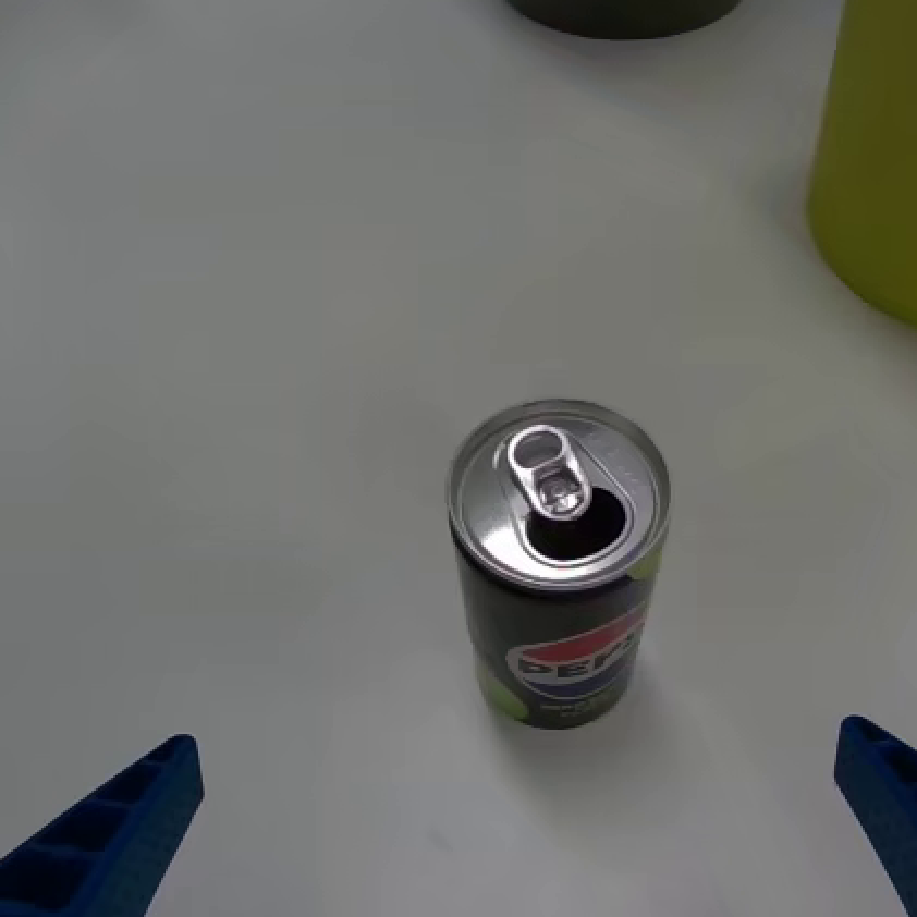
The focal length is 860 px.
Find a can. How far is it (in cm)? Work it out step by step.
Position in the image: (556, 539)
Opposite edges: (458, 563), (658, 563)
Apparent size = 658 − 458 = 200 px
Real size ≈ 4.5 cm
Distance = focal length × real size ÷ apparent size = 860 × 4.5 ÷ 200 = 19.4 cm
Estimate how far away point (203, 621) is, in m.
0.279
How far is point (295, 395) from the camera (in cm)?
33.3
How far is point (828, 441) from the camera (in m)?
0.322
